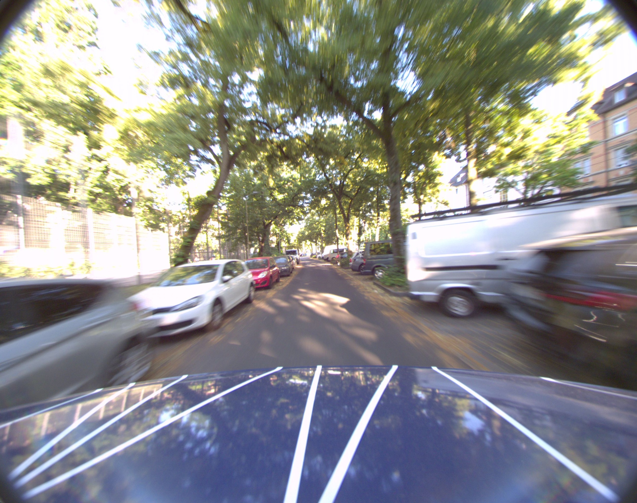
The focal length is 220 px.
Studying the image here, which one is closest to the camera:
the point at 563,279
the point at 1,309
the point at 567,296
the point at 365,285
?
the point at 1,309

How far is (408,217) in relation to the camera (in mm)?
45052

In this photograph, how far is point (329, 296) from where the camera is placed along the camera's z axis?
8.34 metres

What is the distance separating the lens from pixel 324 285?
1116 centimetres

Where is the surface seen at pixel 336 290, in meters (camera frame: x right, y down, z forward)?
(0.71, 1.56, 9.66)

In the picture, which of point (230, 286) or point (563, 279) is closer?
point (563, 279)

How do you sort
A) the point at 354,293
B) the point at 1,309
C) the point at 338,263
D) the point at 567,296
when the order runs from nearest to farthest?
1. the point at 1,309
2. the point at 567,296
3. the point at 354,293
4. the point at 338,263

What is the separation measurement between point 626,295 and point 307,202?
1098 inches

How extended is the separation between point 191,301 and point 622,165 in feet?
138

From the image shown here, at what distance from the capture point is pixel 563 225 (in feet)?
12.4

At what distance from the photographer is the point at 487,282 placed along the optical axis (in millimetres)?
4250

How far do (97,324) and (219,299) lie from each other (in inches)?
103

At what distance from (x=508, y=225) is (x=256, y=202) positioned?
19507 millimetres

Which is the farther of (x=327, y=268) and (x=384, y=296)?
(x=327, y=268)

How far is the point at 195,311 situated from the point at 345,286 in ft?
23.7

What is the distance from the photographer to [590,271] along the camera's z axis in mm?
2029

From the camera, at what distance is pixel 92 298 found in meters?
2.57

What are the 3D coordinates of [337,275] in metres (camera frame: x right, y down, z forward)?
(1.22, 1.49, 15.17)

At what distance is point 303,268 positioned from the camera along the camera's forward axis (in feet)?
78.8

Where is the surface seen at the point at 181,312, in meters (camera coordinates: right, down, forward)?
(-2.55, 1.08, 4.13)

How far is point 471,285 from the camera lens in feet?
14.3

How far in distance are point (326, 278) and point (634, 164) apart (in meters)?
35.2

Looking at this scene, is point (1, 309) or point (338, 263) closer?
point (1, 309)
